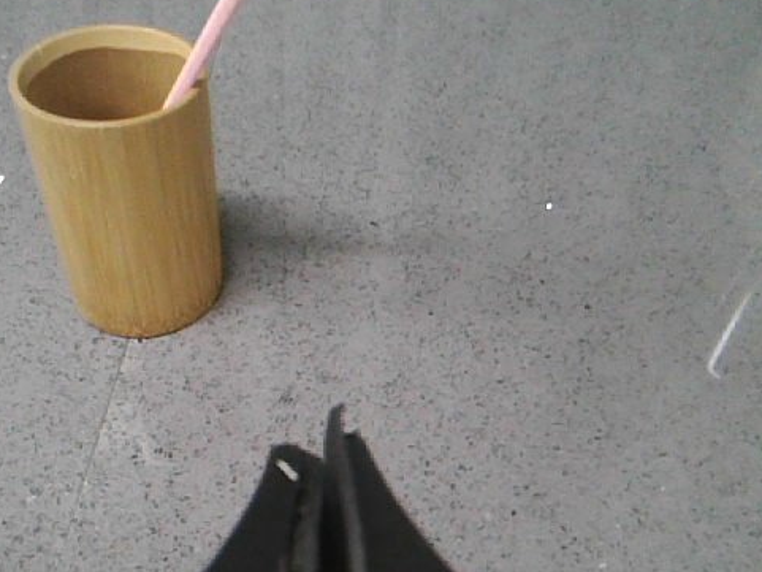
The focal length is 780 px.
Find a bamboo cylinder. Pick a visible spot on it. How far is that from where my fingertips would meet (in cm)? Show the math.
Where the fingertips would meet: at (325, 501), depth ≈ 11.7 cm
Bamboo cylinder: at (125, 170), depth ≈ 32.2 cm
Forward = object depth − fingertip depth = 32.2 − 11.7 = 20.5 cm
Right of the fingertips ≈ -7.7 cm
Down from the fingertips ≈ -8.0 cm
Distance = √(forward² + right² + down²) = √(20.5² + (-7.7)² + (-8.0)²) = 23.3 cm
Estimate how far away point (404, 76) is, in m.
0.572
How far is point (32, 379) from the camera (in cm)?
38.2
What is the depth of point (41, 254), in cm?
44.1
